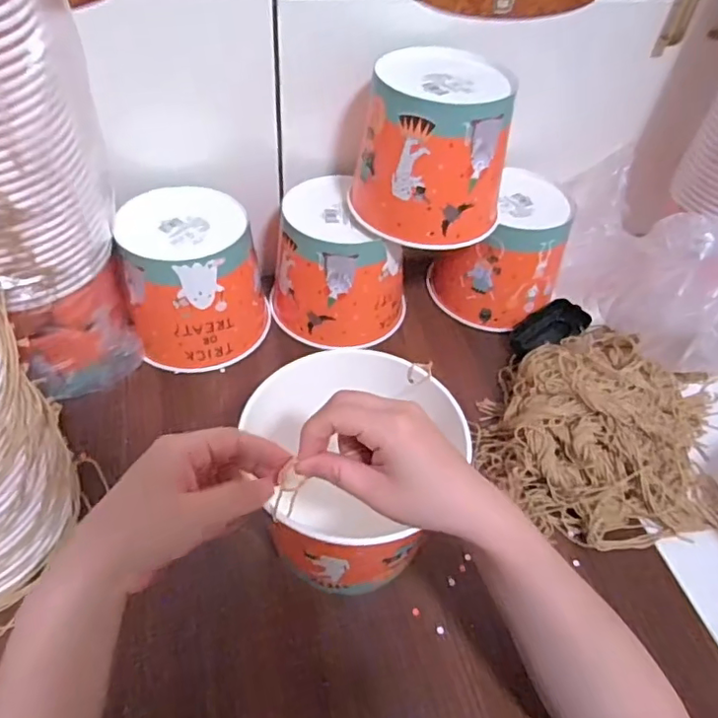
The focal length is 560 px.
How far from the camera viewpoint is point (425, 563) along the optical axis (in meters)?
0.477

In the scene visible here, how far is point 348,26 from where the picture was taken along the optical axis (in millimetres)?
707

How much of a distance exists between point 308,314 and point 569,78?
0.438m

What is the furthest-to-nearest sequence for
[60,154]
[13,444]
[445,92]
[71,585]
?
[445,92]
[60,154]
[13,444]
[71,585]

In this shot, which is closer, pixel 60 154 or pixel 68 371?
pixel 60 154

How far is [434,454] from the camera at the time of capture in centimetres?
31.4

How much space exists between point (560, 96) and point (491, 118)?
288 millimetres

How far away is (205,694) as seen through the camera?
0.405m

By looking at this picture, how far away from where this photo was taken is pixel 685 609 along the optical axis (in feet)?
1.570

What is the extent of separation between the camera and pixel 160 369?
60.9 centimetres

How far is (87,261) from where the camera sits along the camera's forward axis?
488 millimetres

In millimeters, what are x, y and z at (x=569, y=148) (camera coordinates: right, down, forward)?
(275, -275, 735)

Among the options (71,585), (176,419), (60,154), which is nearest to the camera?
(71,585)

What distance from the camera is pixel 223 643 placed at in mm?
426

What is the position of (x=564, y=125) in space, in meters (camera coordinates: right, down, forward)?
(0.266, -0.302, 0.728)

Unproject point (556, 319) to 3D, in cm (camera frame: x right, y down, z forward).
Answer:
(24.6, -5.0, 70.0)

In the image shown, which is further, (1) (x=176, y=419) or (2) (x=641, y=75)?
(2) (x=641, y=75)

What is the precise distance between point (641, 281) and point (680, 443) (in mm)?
169

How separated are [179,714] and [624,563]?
0.383 m

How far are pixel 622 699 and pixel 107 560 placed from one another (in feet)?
1.005

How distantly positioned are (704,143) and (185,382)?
0.639 meters

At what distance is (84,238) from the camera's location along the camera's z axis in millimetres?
475
